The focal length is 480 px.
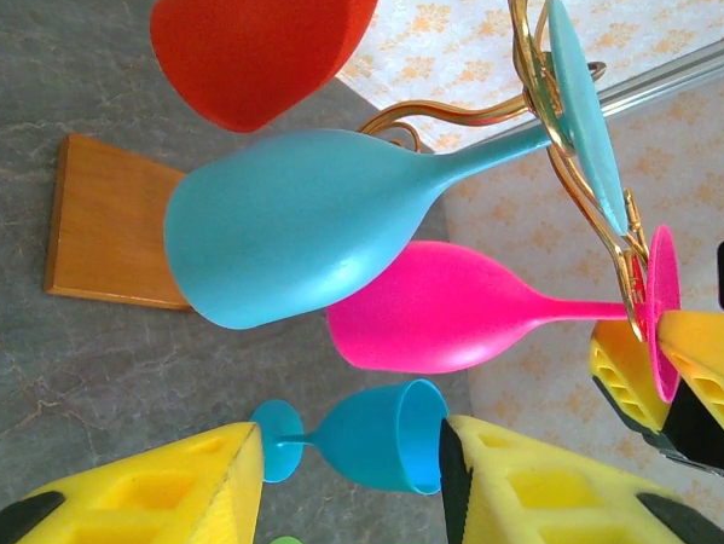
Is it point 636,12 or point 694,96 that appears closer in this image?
point 636,12

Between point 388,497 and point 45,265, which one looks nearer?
point 45,265

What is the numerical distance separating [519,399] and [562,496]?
81.5 centimetres

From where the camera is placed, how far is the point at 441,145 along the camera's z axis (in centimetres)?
93.6

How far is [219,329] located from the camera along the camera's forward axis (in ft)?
1.420

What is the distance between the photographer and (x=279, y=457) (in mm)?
450

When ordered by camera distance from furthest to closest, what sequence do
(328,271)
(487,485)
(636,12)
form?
(636,12), (328,271), (487,485)

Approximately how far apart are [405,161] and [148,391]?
0.977ft

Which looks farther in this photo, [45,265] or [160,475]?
[45,265]

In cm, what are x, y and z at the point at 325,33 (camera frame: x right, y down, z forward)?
(-1.6, -10.6, 20.8)

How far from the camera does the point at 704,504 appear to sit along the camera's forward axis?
661 mm

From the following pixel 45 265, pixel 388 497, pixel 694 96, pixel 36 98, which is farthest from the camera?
pixel 694 96

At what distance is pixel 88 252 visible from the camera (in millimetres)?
333

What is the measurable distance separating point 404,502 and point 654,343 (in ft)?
1.576

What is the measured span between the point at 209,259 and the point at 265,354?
297mm

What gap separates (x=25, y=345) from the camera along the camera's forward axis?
30.5cm

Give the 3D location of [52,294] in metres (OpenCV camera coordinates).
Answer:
(-0.218, 0.016, 0.326)

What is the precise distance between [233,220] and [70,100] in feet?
0.939

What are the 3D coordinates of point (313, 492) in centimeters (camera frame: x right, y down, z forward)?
(-4.9, 22.2, 47.9)

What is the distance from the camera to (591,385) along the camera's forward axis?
0.768m

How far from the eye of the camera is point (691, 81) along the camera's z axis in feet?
2.463

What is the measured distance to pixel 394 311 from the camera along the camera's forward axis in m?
0.246
